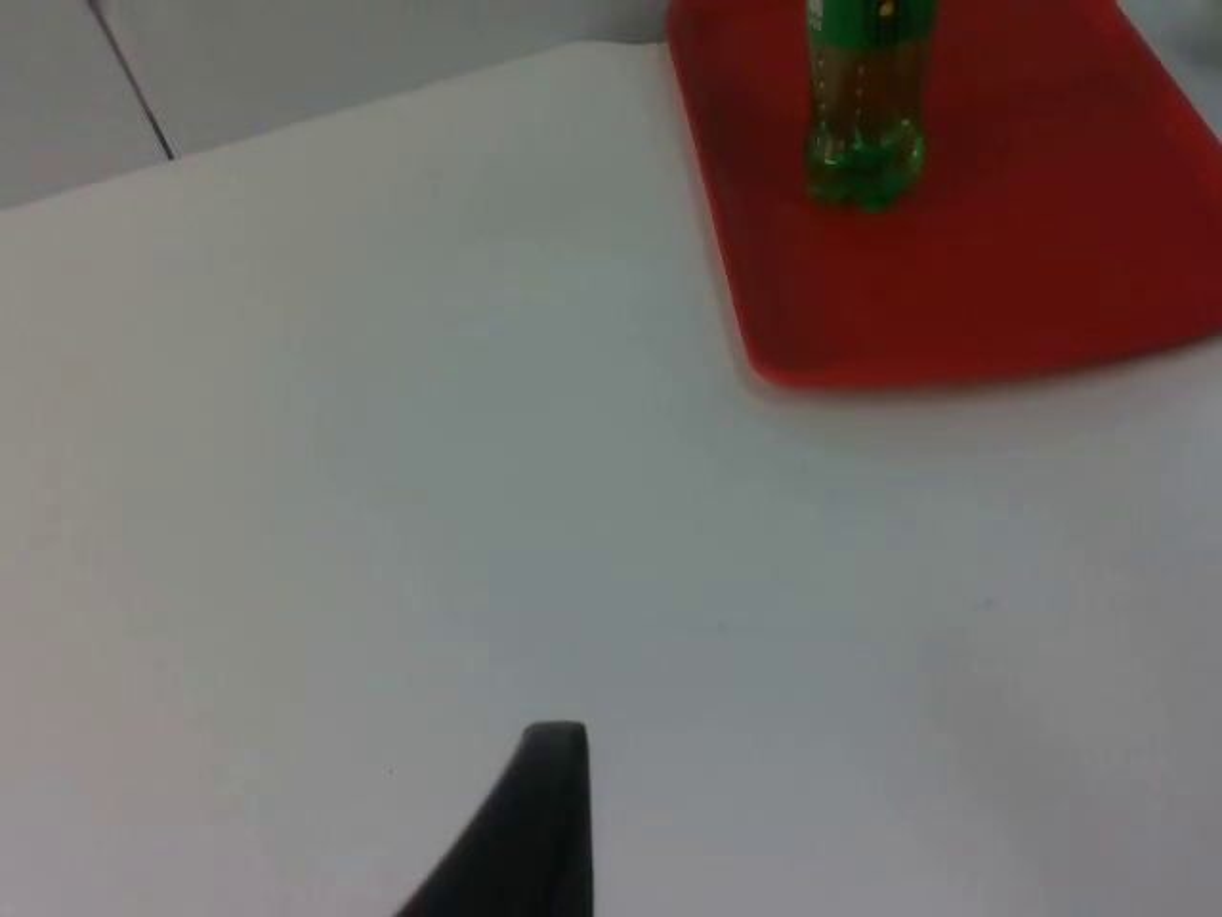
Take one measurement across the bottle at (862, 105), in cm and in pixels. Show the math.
Real span ≈ 5.2 cm
Edges: (814, 105), (921, 105)
Apparent span = 921 − 814 = 107 px
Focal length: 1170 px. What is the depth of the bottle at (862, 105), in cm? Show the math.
Distance = focal length × real span / apparent span = 1170 × 5.2 / 107 = 56.9 cm
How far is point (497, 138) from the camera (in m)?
0.702
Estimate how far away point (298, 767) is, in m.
0.453
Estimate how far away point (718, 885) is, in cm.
40.5
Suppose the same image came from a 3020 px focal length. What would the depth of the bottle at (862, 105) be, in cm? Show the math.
Distance = focal length × real span / apparent span = 3020 × 5.2 / 107 = 146.8 cm
